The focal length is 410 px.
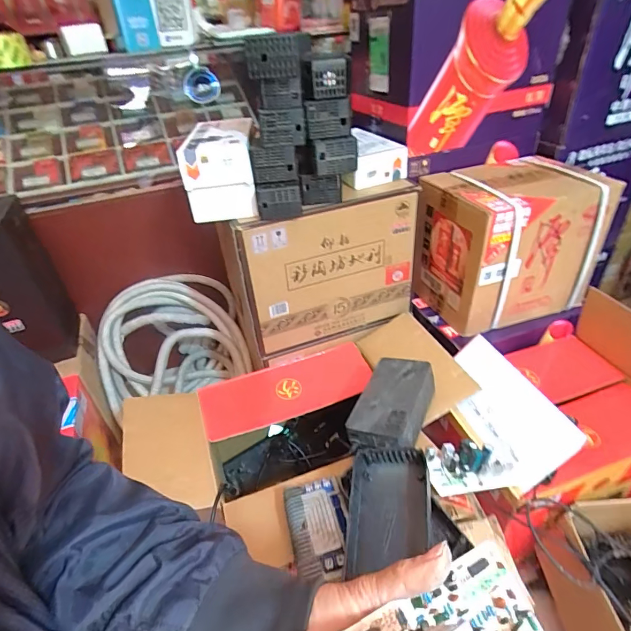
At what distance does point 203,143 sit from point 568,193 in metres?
0.69

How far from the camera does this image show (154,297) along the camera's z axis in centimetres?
113.6

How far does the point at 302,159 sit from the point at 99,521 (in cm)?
68.8

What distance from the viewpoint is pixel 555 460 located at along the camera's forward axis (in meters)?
0.64

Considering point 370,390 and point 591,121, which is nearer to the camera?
point 370,390

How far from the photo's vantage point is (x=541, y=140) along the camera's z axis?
3.104 feet

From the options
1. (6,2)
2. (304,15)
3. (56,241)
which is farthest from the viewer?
(6,2)

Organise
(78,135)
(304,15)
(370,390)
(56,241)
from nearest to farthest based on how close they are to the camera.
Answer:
1. (370,390)
2. (304,15)
3. (78,135)
4. (56,241)

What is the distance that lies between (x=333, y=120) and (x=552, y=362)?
2.229 feet

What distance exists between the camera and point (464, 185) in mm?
828

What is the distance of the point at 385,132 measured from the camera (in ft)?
3.01

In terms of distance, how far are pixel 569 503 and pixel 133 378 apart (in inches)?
39.75

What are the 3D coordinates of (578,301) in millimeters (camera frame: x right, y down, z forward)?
(593, -31, 922)

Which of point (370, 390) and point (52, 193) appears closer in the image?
point (370, 390)

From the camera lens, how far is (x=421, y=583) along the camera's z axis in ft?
0.79

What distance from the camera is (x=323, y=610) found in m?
0.26

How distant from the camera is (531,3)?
2.474ft

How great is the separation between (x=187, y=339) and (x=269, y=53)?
2.799 ft

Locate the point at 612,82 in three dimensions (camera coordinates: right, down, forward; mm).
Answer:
(627, -492, 863)

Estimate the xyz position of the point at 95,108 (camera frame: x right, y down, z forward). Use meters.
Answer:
(-0.574, -0.540, 1.066)

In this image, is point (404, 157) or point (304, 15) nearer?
point (404, 157)

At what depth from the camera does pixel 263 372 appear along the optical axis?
916mm

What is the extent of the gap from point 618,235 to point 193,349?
1285mm
